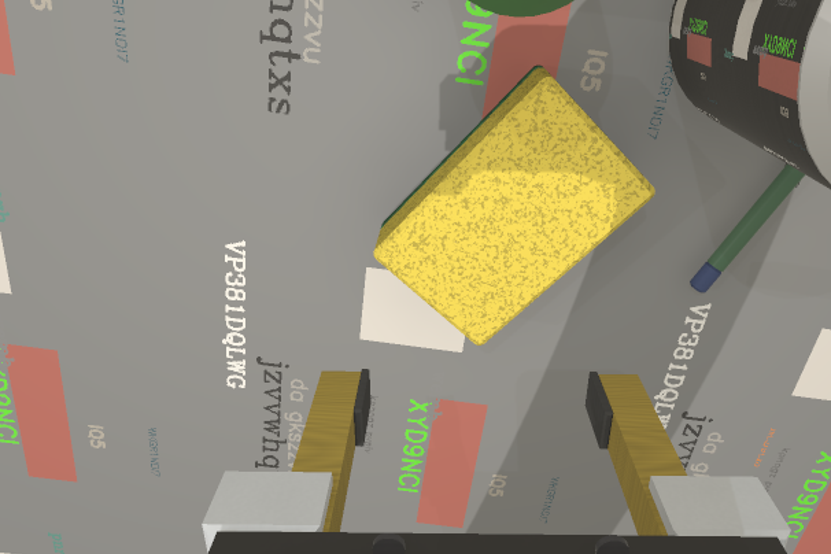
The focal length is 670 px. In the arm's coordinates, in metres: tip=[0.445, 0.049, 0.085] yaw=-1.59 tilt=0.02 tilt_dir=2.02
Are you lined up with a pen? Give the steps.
Pen: pixel (746, 228)
Going straight down, the gripper lands at: (471, 243)
Offset right in the picture ≈ 0.109 m
Offset up in the picture ≈ -0.001 m
Picture right, in the arm's axes = (cos(yaw), sin(yaw)) = (cos(-1.59), sin(-1.59)) = (-0.019, -1.000)
Picture up, in the arm's axes = (-sin(yaw), cos(yaw)) = (1.000, -0.019)
Move = offset right × picture right + offset up × picture up = 0.109 × (-0.019, -1.000) + (-0.001) × (1.000, -0.019) = (-0.003, -0.109) m
New position = tip + move = (0.445, 0.049) + (-0.003, -0.109) = (0.442, -0.060) m
Length of the move = √((-0.003)² + (-0.109)²) = 0.109 m
Lined up (within 0.02 m)? 0.109 ≥ 0.02, so no
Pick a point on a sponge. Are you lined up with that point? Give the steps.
Sponge: pixel (510, 209)
Going straight down, the gripper lands at: (471, 243)
Offset right in the picture ≈ 0.014 m
Offset up in the picture ≈ 0.013 m
Picture right, in the arm's axes = (cos(yaw), sin(yaw)) = (cos(-1.59), sin(-1.59)) = (-0.019, -1.000)
Picture up, in the arm's axes = (-sin(yaw), cos(yaw)) = (1.000, -0.019)
Move = offset right × picture right + offset up × picture up = 0.014 × (-0.019, -1.000) + 0.013 × (1.000, -0.019) = (0.013, -0.014) m
New position = tip + move = (0.445, 0.049) + (0.013, -0.014) = (0.458, 0.035) m
Length of the move = √(0.013² + (-0.014)²) = 0.019 m
Lined up (within 0.02 m)? 0.019 < 0.02, so yes
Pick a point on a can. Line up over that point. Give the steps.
Can: pixel (787, 76)
Going straight down, the gripper lands at: (471, 243)
Offset right in the picture ≈ 0.068 m
Offset up in the picture ≈ 0.068 m
Picture right, in the arm's axes = (cos(yaw), sin(yaw)) = (cos(-1.59), sin(-1.59)) = (-0.019, -1.000)
Picture up, in the arm's axes = (-sin(yaw), cos(yaw)) = (1.000, -0.019)
Move = offset right × picture right + offset up × picture up = 0.068 × (-0.019, -1.000) + 0.068 × (1.000, -0.019) = (0.067, -0.069) m
New position = tip + move = (0.445, 0.049) + (0.067, -0.069) = (0.512, -0.020) m
Length of the move = √(0.067² + (-0.069)²) = 0.096 m
Already lined up (within 0.02 m)? 0.096 ≥ 0.02, so no
